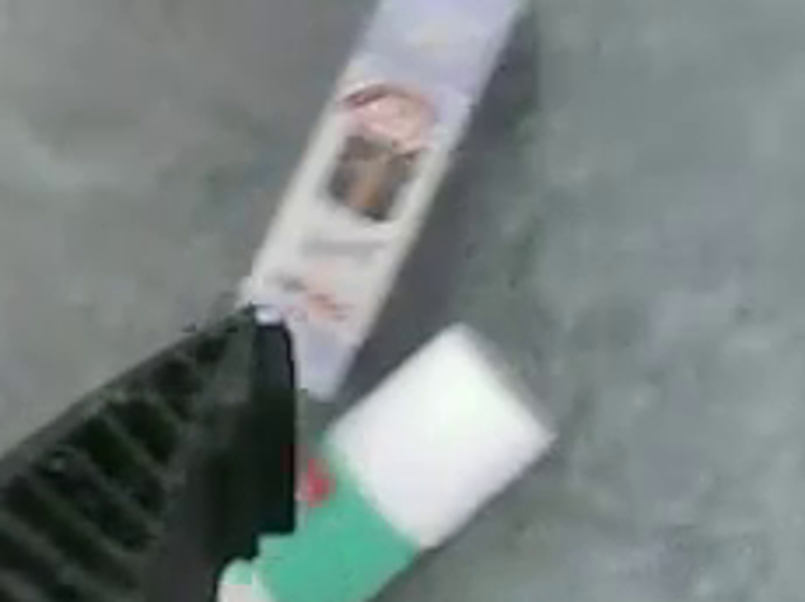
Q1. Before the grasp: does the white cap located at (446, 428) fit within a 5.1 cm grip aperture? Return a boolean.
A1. true

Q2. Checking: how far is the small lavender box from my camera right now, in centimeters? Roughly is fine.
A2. 20 cm

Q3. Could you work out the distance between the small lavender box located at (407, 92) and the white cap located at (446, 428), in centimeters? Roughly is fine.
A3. 4 cm

